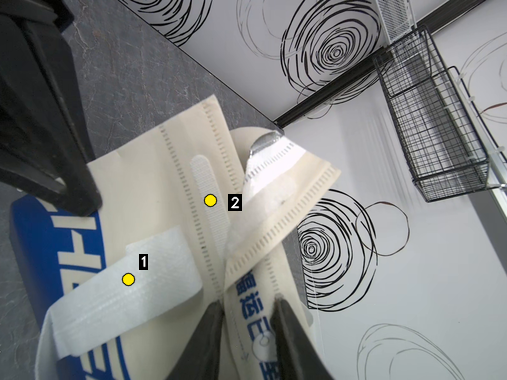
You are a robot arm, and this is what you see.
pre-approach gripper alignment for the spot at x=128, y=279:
57 mm left, 8 mm up
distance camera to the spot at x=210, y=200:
92 mm
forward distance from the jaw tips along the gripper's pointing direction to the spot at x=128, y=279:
8 mm
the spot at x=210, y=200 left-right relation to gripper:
Left
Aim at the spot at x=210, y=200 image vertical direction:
Up
